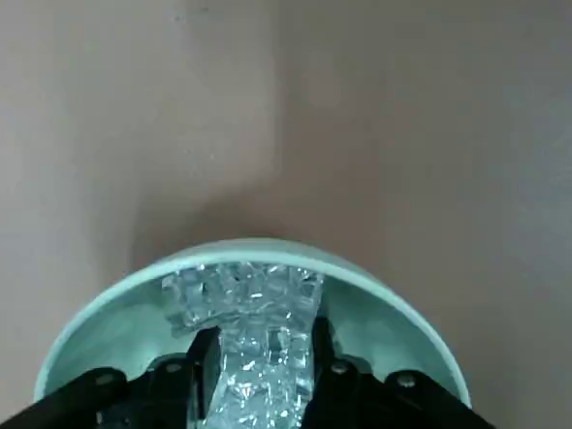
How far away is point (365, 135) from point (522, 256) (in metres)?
0.084

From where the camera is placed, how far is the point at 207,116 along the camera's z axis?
0.456ft

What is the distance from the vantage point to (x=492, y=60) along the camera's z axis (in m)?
0.134

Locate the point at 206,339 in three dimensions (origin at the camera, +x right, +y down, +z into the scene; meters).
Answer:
(-0.027, 0.043, 0.130)

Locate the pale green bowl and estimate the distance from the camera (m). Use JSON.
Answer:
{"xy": [402, 316], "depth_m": 0.113}

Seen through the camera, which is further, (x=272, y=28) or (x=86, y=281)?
(x=86, y=281)

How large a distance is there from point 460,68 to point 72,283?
0.174 m

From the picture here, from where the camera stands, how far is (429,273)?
155 millimetres

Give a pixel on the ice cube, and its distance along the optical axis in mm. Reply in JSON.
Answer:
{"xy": [251, 359], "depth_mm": 151}

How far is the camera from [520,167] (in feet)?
0.473

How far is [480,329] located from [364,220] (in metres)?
0.073

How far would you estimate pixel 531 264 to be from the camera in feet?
0.508

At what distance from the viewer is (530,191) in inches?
5.78

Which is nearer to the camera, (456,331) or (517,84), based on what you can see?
(517,84)

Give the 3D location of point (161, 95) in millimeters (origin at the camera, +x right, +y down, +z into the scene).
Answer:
(-45, -43, 137)

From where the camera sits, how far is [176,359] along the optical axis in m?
0.113

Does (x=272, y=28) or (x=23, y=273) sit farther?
(x=23, y=273)

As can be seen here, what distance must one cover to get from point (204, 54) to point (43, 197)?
0.084 m

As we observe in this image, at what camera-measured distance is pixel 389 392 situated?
10.2 cm
